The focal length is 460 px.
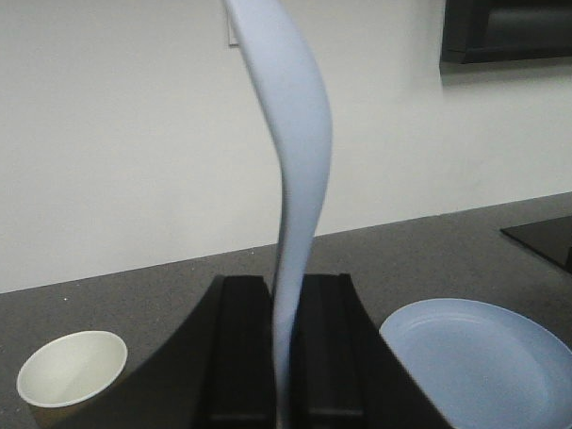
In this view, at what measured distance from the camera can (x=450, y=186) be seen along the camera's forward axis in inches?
36.88

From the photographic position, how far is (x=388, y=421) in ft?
0.23

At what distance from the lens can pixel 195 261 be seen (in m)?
0.81

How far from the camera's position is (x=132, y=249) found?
0.78 m

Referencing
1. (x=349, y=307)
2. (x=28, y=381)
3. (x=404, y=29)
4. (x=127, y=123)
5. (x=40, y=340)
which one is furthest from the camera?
(x=404, y=29)

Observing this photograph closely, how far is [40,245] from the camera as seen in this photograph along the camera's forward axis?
0.73 metres

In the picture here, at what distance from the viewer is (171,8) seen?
659 mm

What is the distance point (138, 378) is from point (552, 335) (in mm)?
625

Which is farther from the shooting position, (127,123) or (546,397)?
(127,123)

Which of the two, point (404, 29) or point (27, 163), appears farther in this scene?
point (404, 29)

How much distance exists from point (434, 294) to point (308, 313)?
653mm

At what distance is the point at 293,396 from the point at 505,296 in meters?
0.69

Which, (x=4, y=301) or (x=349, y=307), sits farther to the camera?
(x=4, y=301)

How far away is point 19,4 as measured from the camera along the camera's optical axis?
0.60 m

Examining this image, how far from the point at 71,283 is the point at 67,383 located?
1.103ft

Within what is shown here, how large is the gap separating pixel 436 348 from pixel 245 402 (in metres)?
0.56

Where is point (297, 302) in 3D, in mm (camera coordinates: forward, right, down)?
(99, 2, 18)

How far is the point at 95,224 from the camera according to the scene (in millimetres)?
744

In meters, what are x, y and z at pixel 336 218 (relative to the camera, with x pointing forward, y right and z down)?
(0.883, 0.096, 0.007)

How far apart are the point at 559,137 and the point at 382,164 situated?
15.99 inches

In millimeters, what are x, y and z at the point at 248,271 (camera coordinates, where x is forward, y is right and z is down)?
(756, -61, 91)

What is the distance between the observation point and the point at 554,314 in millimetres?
660

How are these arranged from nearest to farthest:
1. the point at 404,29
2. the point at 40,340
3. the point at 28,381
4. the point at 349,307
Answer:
the point at 349,307 → the point at 28,381 → the point at 40,340 → the point at 404,29
